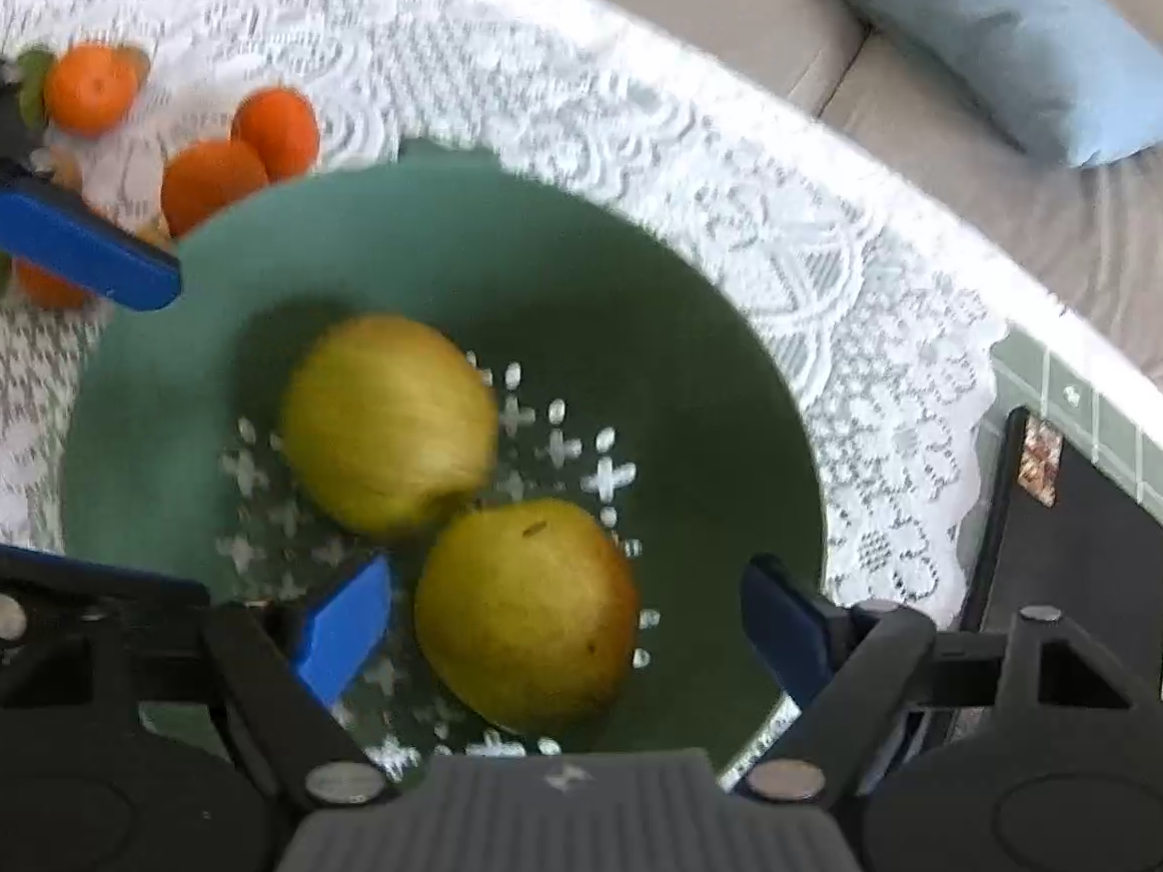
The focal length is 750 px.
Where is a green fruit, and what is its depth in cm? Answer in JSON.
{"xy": [525, 611], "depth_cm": 18.3}
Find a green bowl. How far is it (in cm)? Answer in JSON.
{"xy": [604, 343], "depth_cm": 24.5}
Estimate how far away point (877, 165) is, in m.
0.446
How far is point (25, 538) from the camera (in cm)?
20.4
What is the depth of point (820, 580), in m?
0.175
